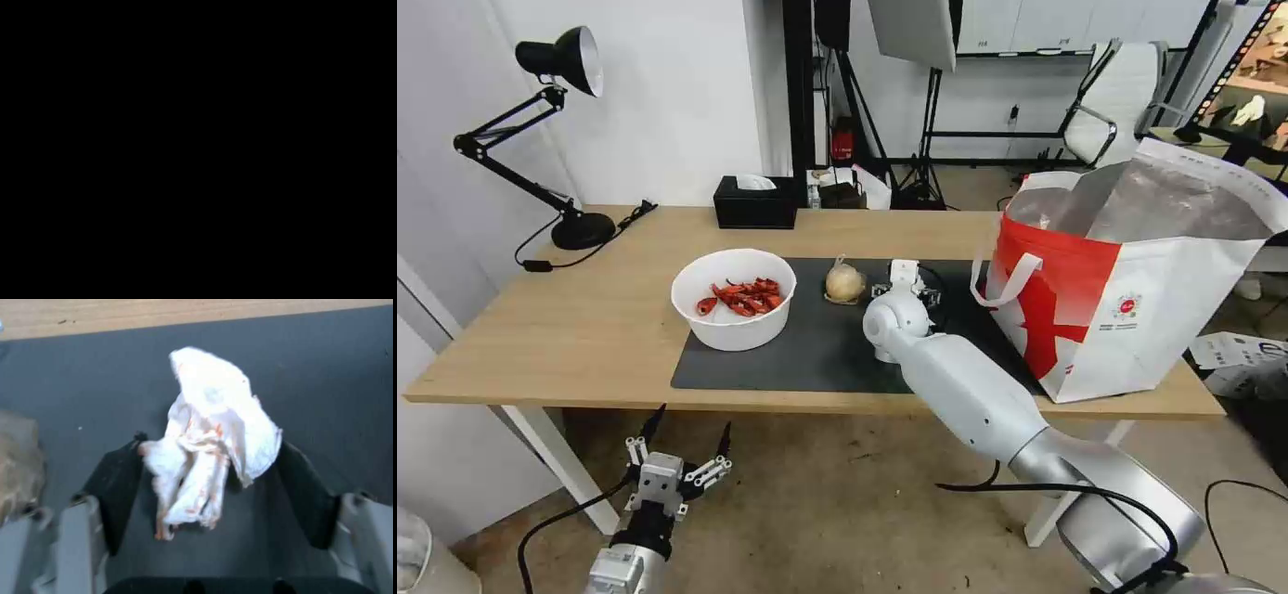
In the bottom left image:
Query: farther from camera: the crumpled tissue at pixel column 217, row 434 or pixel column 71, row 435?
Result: Pixel column 71, row 435
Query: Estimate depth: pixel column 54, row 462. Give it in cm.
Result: 12.6 cm
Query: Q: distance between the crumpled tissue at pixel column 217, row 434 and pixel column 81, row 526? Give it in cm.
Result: 6.8 cm
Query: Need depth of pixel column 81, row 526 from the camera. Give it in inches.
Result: 2.6 in
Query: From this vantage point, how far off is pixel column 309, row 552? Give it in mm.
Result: 114 mm
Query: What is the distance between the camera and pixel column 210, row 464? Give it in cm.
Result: 10.4 cm
